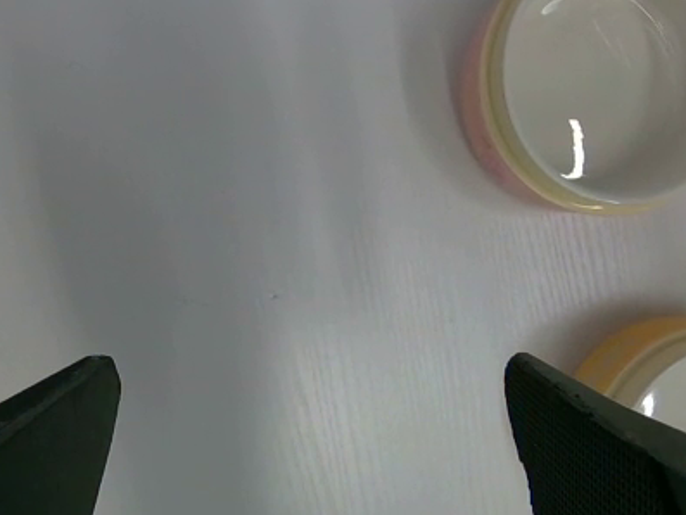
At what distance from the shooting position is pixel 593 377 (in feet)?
1.05

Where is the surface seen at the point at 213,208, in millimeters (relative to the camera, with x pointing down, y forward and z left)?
(-23, 316, 61)

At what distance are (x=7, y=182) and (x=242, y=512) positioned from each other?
0.19 metres

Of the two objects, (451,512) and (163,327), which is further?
(451,512)

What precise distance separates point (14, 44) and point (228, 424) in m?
0.20

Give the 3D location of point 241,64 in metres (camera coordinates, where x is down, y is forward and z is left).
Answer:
(-0.089, 0.313, 0.048)

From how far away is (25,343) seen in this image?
0.31 m

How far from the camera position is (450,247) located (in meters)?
0.33

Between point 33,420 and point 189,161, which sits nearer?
point 33,420

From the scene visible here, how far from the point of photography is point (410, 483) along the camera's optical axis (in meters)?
0.34

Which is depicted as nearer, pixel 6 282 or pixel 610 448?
pixel 610 448

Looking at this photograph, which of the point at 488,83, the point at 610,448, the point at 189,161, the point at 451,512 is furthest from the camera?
the point at 451,512

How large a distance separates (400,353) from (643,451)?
0.794ft

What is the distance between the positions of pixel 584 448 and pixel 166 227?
244mm

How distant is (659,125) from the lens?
323 mm

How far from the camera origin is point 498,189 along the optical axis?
1.089ft

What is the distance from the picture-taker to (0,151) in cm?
30.3

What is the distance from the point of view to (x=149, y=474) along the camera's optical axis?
1.053ft

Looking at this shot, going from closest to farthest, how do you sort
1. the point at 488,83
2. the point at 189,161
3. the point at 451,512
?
the point at 488,83
the point at 189,161
the point at 451,512

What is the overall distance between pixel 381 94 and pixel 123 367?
17.8 centimetres

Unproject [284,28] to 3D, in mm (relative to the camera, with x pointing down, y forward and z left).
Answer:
(-106, 314, 28)

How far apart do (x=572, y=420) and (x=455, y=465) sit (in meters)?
0.24

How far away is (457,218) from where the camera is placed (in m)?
0.33
